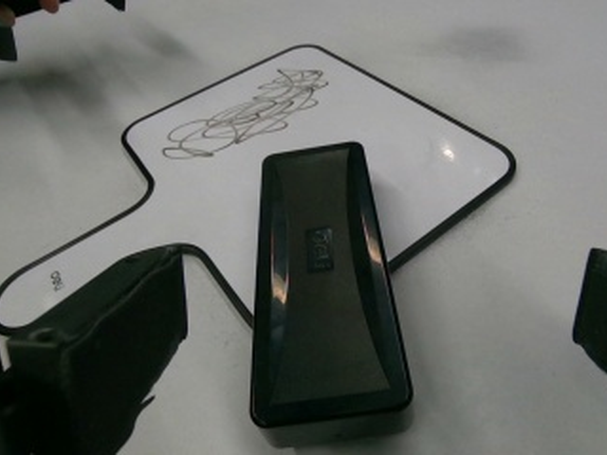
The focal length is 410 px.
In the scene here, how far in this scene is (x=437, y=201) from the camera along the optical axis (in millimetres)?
199

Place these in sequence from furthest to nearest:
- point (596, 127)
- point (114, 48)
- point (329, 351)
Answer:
point (114, 48) → point (596, 127) → point (329, 351)

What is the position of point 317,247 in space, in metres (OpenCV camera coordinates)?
(0.006, 0.008, 0.160)

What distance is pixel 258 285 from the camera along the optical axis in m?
0.15

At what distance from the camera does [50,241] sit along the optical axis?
0.777ft

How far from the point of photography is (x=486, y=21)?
31.4 centimetres

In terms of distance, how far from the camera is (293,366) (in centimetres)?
13.3

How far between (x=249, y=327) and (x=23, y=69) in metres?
0.37

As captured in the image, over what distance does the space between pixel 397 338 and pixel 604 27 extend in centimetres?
30.3

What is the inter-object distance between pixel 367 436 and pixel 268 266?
0.07 metres

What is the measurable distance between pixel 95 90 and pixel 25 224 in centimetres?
14.5

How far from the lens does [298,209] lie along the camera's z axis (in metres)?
0.17

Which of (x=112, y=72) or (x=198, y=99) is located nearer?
(x=198, y=99)

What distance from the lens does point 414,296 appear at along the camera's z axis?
17.2cm

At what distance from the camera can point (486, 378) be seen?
0.14m

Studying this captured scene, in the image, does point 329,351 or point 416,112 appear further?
point 416,112

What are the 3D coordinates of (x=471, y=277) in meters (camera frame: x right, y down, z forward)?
(0.073, 0.022, 0.173)
